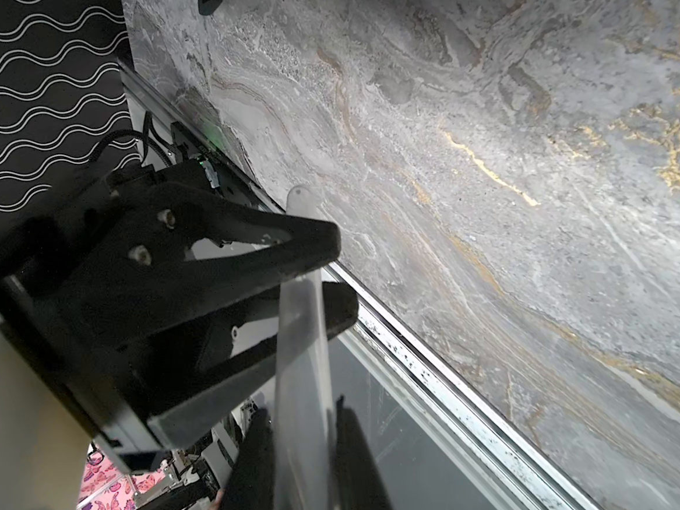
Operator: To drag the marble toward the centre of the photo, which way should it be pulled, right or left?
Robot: left
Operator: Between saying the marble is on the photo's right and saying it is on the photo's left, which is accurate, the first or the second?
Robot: the first
